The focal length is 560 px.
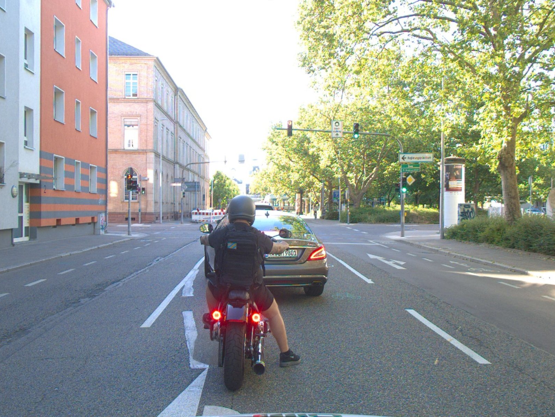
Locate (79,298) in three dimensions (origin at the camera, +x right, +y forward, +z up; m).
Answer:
(-3.42, 9.63, -1.48)

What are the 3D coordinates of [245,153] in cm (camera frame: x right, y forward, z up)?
(-300, 5191, 483)

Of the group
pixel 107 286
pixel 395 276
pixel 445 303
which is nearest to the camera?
pixel 445 303

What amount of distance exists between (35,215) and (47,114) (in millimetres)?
3882

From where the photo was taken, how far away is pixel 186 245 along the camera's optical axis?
22.4 metres

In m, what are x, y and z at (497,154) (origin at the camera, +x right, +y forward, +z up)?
(8.32, 21.36, 1.95)

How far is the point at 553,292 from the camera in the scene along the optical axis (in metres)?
10.9

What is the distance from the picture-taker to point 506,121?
2029 cm

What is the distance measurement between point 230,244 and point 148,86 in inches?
1790

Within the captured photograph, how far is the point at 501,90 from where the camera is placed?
2117 centimetres

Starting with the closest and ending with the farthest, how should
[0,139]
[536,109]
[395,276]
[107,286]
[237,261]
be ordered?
1. [237,261]
2. [107,286]
3. [395,276]
4. [0,139]
5. [536,109]

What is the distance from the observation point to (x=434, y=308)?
28.9ft

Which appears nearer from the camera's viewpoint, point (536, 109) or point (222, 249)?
point (222, 249)

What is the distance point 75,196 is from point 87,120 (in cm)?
401

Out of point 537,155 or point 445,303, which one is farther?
point 537,155

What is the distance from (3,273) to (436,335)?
1072 cm

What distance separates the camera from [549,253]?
57.2ft

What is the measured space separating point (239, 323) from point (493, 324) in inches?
182

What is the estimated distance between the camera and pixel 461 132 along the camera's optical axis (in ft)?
174

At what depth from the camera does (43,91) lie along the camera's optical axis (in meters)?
21.8

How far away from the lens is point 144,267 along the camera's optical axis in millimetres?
14629

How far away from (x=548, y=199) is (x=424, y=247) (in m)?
5.92

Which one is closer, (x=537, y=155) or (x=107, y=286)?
(x=107, y=286)
